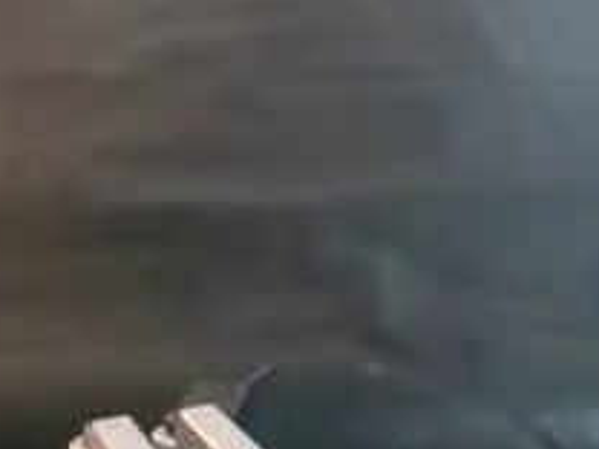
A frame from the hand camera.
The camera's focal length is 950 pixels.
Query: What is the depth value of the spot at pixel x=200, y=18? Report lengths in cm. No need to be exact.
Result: It's 53 centimeters away.
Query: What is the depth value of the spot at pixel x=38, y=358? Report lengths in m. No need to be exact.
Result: About 0.32 meters.
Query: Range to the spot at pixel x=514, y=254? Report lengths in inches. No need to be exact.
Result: 13 inches, roughly.
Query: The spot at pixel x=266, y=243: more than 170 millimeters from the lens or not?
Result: Yes
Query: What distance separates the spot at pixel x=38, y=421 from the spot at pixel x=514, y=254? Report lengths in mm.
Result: approx 167 millimeters
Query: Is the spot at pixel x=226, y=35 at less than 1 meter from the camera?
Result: Yes
